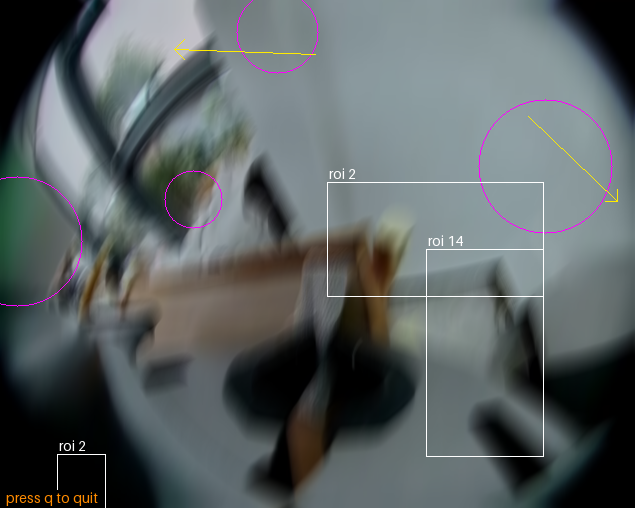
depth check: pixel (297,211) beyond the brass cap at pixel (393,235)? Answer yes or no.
yes
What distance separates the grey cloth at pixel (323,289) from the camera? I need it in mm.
about 101 millimetres
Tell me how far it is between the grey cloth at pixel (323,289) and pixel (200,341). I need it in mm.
about 163 millimetres
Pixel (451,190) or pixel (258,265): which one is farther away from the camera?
pixel (451,190)
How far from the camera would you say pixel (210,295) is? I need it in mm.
about 158 millimetres
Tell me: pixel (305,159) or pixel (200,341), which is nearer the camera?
pixel (200,341)
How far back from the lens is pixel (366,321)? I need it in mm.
about 104 millimetres
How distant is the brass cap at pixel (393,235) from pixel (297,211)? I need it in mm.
about 250 millimetres
